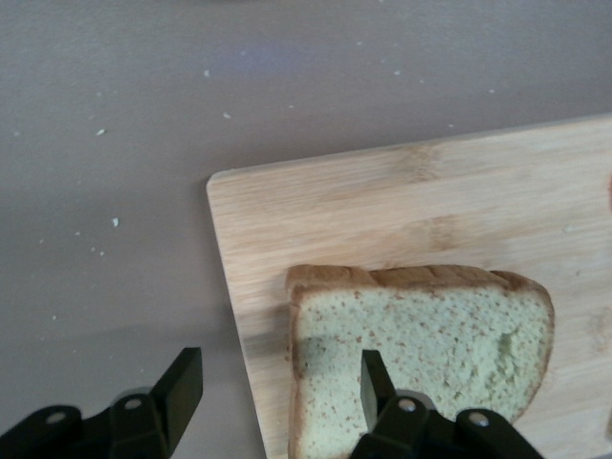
1. fingertips to the wooden cutting board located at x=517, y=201, full move in tool frame pls
11.8 centimetres right, 7.2 centimetres up, 3.0 centimetres forward
